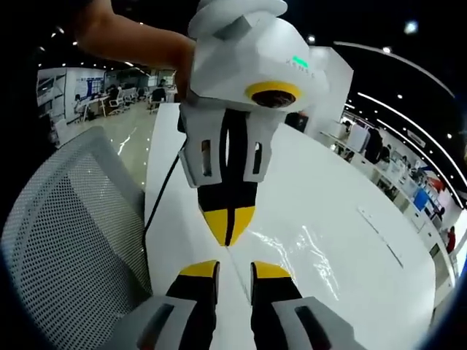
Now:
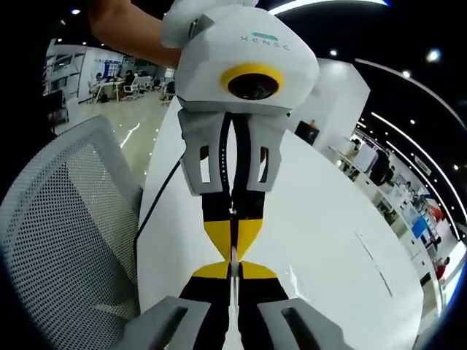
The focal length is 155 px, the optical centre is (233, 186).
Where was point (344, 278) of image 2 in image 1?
[352, 252]
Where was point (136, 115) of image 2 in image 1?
[125, 127]
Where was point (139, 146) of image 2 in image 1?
[132, 157]
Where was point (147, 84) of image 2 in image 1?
[131, 96]
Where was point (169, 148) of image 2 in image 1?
[164, 151]
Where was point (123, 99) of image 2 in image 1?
[110, 114]
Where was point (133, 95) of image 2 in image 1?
[120, 109]
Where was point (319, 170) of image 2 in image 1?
[313, 154]
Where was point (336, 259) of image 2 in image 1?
[341, 236]
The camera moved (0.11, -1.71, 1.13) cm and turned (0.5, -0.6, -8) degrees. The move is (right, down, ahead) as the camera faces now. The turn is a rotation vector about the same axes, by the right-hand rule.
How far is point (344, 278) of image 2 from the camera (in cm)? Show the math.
In image 1: (352, 252)
Lens distortion: too large to triangulate
Estimated depth ~ 23.5 cm
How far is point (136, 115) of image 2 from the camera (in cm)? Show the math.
In image 1: (125, 127)
Lens distortion: too large to triangulate
Estimated depth ~ 271.9 cm
